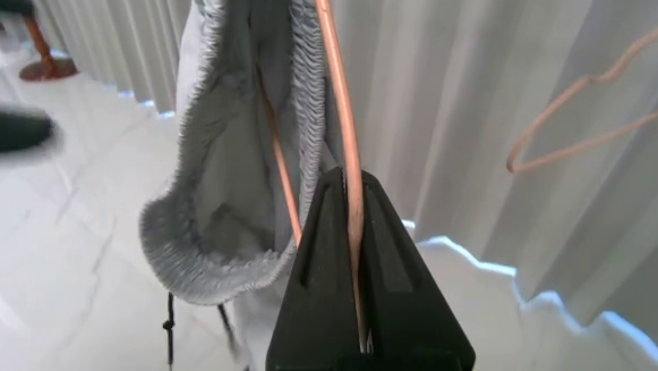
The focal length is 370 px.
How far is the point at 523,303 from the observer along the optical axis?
4.206ft

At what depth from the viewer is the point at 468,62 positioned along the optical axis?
41.81 inches

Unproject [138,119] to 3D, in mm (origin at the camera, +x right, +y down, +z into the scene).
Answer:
(-1117, -386, 2089)

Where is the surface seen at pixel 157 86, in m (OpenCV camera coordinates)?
(-0.963, -0.555, 2.010)

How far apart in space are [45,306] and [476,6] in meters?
1.596

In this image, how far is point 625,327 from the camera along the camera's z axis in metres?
1.204

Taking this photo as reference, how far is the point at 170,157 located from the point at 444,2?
1.434 metres

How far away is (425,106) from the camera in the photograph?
1.229 meters

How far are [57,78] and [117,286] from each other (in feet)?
6.380

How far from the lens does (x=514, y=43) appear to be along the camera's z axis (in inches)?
39.04

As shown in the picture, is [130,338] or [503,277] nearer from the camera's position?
[130,338]

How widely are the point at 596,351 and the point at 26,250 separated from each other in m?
2.007

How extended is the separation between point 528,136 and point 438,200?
1.297 feet

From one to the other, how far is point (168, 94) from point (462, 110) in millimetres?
1584

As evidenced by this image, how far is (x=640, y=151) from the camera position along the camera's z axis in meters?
0.922

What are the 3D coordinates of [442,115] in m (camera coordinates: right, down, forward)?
(0.365, -0.227, 1.199)

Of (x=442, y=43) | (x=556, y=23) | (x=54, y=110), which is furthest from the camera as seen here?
(x=54, y=110)

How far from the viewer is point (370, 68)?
127.3cm

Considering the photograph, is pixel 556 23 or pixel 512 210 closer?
pixel 556 23

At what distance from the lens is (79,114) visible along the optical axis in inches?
82.00

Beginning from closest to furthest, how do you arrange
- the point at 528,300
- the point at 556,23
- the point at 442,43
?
the point at 556,23 < the point at 442,43 < the point at 528,300

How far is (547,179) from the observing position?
111.8 cm

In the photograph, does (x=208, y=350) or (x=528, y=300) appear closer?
(x=208, y=350)
